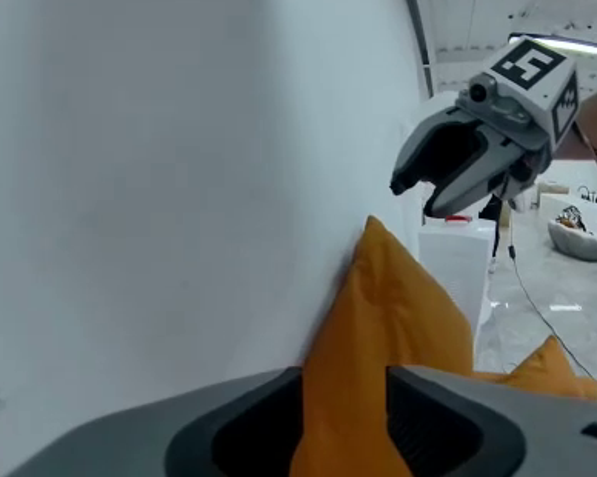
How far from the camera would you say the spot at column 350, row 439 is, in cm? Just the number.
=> 18.8
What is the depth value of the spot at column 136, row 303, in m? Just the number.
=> 0.144
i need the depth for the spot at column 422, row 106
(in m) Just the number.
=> 0.802
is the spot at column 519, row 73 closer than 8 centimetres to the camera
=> nope
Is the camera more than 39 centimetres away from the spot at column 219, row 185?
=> nope
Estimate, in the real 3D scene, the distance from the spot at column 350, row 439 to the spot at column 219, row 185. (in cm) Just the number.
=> 28.2
